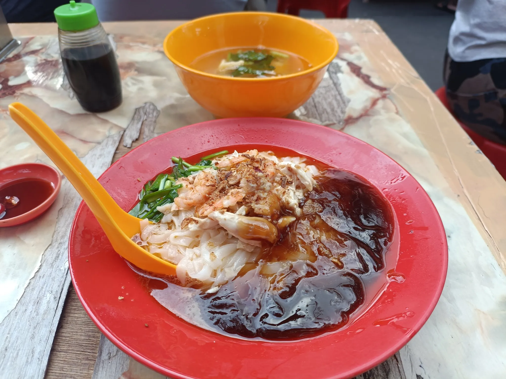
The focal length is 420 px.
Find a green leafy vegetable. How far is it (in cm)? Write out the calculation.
Position in the image: (167, 187)
Endpoints: (132, 215), (225, 150)
Span in pixels = √((225 - 132)² + (215 - 150)²) = 113 px
True span ≈ 7.8 cm
Distance = focal length × true span / span in pixels = 420 × 7.8 / 113 = 29.0 cm
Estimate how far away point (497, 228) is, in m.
0.289
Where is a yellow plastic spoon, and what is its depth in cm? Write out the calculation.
Position in the image: (90, 193)
Endpoints: (14, 102), (162, 274)
Span in pixels = √((162 - 14)² + (274 - 102)²) = 227 px
True span ≈ 13.0 cm
Distance = focal length × true span / span in pixels = 420 × 13.0 / 227 = 24.1 cm
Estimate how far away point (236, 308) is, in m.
0.236
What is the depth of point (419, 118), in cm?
38.5
